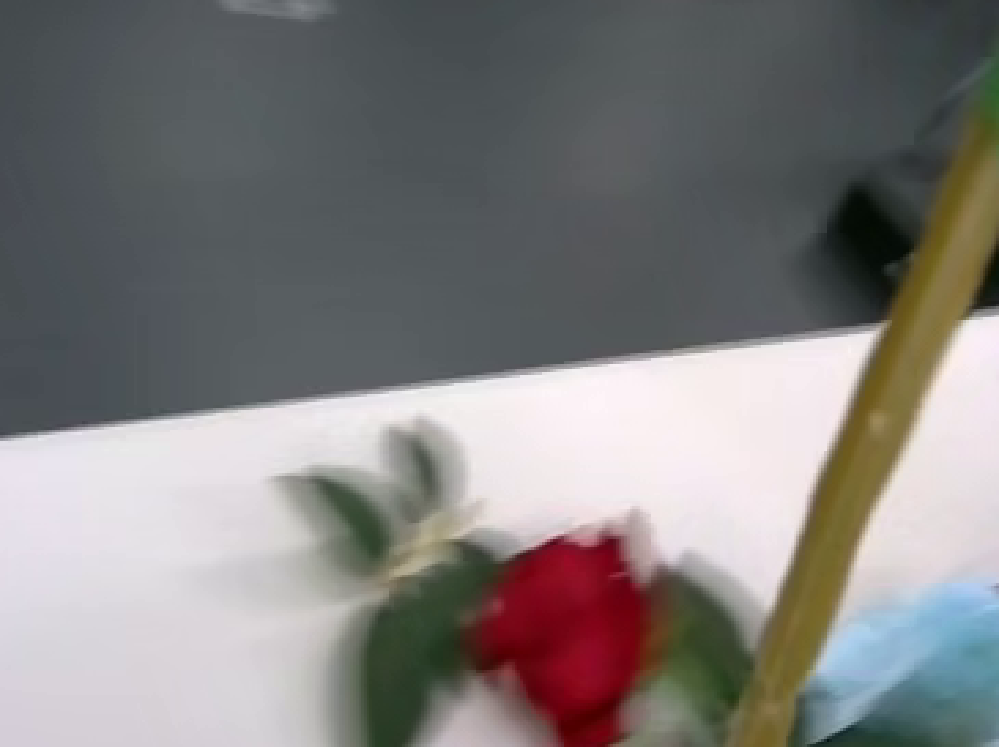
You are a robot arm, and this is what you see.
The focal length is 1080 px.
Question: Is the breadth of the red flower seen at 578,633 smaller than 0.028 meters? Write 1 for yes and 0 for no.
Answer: 0

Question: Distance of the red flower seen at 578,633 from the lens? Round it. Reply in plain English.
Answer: Depth: 0.39 meters.

